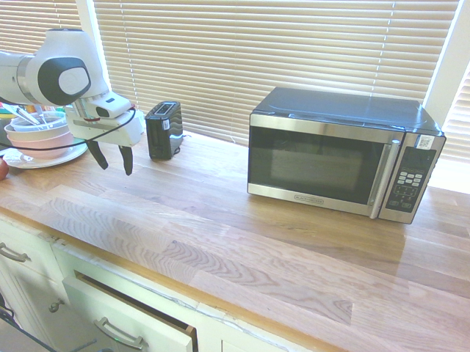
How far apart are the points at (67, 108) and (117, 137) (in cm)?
16.1
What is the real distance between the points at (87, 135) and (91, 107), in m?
0.115
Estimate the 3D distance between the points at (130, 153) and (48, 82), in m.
0.257
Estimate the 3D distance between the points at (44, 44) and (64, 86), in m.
0.093
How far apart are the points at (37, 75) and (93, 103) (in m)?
0.128
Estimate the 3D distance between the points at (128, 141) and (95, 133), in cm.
9.9
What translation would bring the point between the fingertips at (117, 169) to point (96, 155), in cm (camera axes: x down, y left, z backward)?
-3.5, 4.8, 1.6
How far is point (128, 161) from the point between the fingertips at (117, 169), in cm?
6.4
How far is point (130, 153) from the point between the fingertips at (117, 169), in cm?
7.9
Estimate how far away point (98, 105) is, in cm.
63.2
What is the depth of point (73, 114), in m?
0.701
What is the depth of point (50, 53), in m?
0.529
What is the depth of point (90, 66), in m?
0.605
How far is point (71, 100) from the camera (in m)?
0.564
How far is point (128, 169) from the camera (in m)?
0.753
